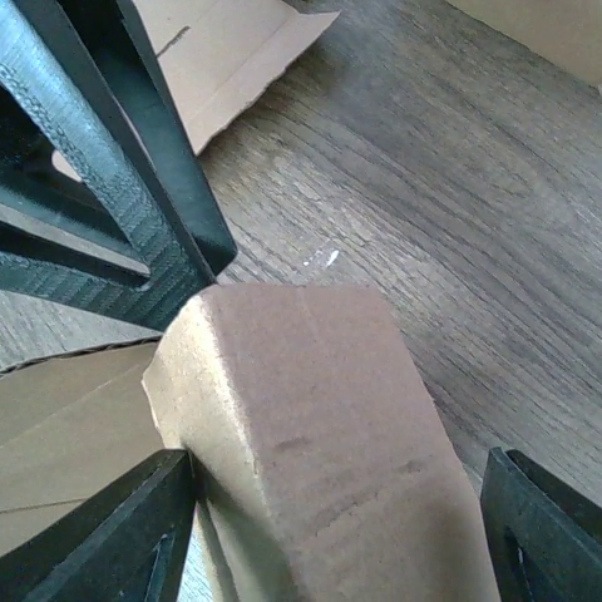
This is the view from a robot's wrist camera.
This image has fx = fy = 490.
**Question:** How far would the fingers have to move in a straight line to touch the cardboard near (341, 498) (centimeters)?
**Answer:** approximately 1.5 centimeters

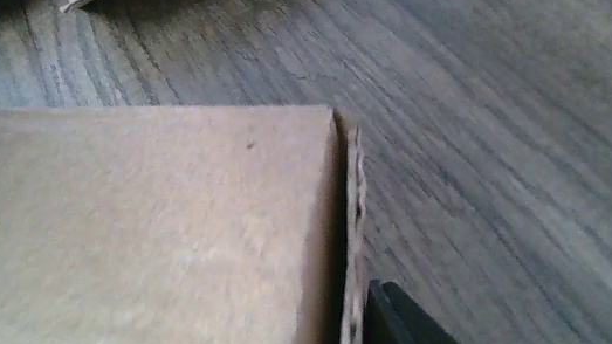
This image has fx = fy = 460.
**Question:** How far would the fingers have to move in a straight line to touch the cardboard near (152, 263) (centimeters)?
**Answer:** approximately 5.1 centimeters

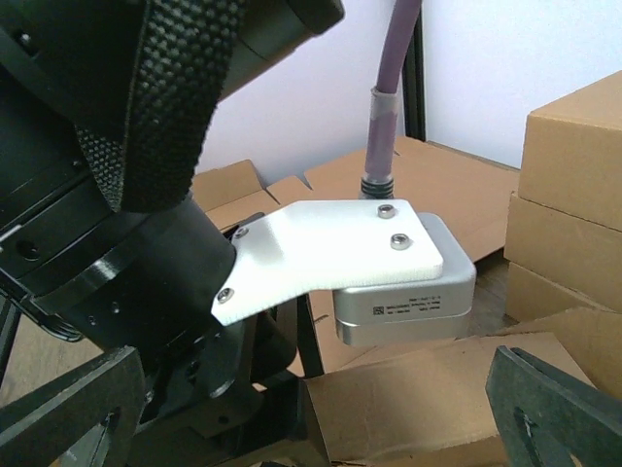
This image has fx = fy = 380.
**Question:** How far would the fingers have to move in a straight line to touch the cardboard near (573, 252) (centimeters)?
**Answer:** approximately 24.5 centimeters

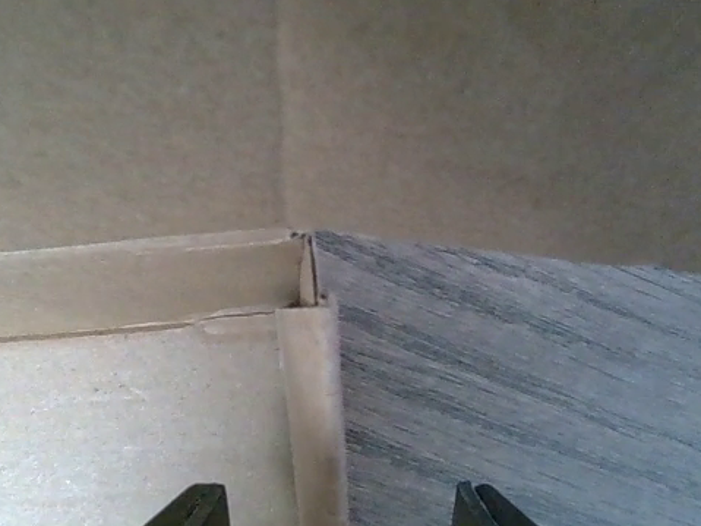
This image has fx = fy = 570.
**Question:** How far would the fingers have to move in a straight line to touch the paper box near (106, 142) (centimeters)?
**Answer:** approximately 9.0 centimeters

